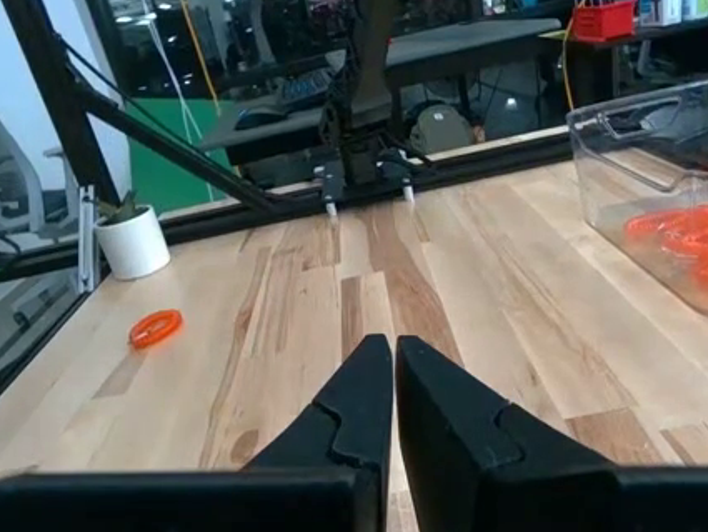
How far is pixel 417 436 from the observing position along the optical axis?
0.087 metres

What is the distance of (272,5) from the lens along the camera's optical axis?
3226mm

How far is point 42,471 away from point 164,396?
94 mm

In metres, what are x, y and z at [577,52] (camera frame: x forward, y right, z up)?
(2.238, 0.919, 0.879)

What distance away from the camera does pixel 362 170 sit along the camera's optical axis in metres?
0.738

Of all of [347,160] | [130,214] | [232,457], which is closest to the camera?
[232,457]

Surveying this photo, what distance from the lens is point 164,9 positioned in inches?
125.99

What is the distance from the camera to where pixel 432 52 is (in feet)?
3.881

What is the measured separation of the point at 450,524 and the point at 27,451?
0.423 metres

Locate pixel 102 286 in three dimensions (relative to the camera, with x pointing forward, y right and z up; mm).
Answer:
(683, -320, -25)

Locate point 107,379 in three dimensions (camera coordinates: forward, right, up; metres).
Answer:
(0.463, -0.213, -0.098)

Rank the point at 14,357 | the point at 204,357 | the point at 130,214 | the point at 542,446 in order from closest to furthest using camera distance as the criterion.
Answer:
1. the point at 542,446
2. the point at 204,357
3. the point at 14,357
4. the point at 130,214

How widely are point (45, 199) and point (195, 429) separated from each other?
2.444 m

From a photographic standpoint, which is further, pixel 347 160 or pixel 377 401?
pixel 347 160

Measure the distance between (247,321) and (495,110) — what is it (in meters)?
2.591

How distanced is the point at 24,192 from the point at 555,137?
7.810 ft

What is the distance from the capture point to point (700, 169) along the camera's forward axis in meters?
0.539

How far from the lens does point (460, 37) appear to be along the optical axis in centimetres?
132.9

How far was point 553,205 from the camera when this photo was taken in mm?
603

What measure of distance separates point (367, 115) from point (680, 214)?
0.388 metres

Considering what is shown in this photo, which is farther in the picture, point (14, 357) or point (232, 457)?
point (14, 357)

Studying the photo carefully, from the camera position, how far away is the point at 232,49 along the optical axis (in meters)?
3.295

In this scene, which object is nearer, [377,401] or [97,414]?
[377,401]
